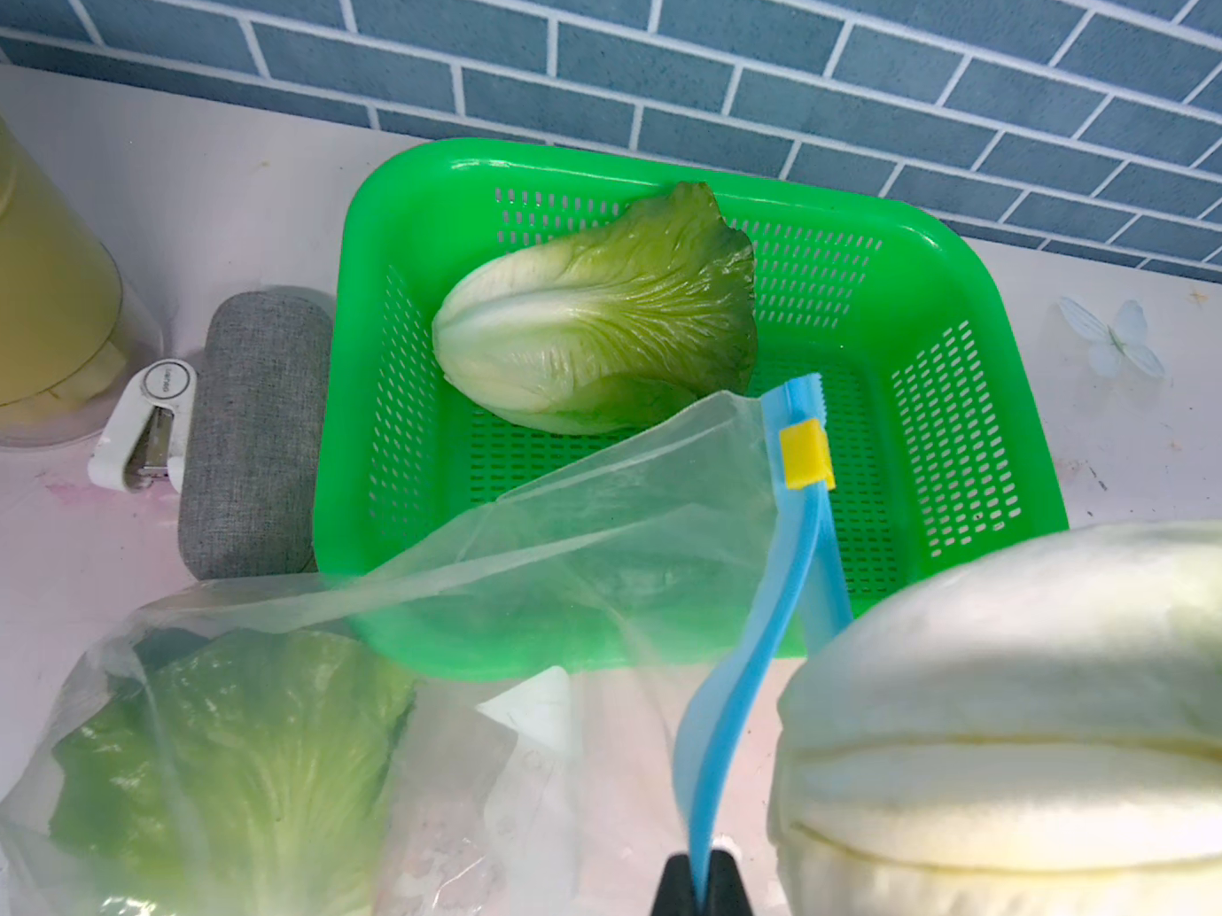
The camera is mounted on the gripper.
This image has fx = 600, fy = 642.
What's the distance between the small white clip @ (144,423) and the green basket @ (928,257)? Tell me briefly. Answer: About 444 mm apart.
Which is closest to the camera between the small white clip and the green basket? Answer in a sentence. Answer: The nearer one is the small white clip.
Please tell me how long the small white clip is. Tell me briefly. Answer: Probably 63 mm.
